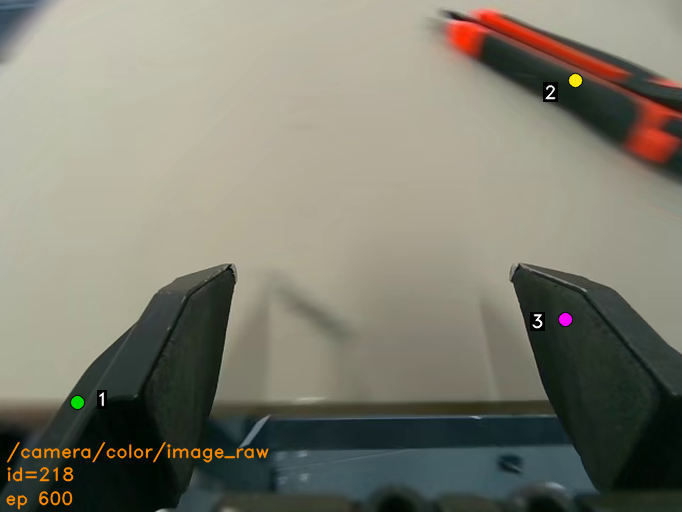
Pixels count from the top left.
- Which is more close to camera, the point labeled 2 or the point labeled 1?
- The point labeled 1
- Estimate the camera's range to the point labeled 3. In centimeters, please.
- ~7.9 centimetres
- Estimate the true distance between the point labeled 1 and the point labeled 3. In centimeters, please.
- ~8.2 centimetres
